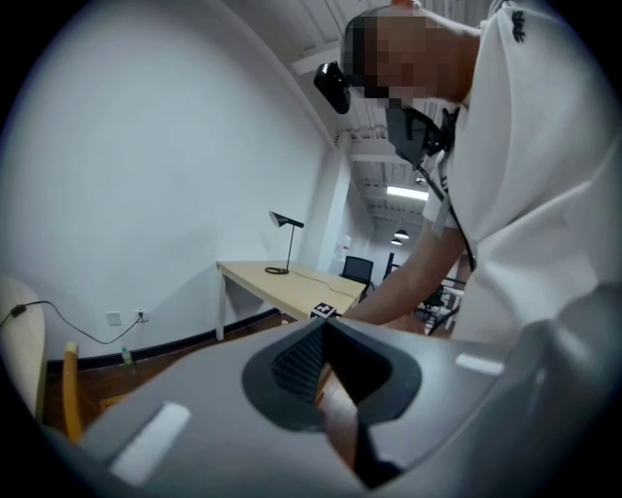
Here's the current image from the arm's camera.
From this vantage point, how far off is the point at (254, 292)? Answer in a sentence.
The picture puts the point at (254, 292) at a depth of 0.78 metres.
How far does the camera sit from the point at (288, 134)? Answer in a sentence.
Along the camera's viewing axis, the point at (288, 134) is 1.24 metres out.
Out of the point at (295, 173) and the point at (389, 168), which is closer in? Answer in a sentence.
In the depth comparison of the point at (295, 173) and the point at (389, 168), the closer one is the point at (295, 173).
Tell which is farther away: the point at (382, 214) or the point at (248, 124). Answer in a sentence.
Depth comparison of the point at (382, 214) and the point at (248, 124): the farther is the point at (382, 214).
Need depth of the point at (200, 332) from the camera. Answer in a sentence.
The range from the camera to the point at (200, 332) is 0.92 metres.
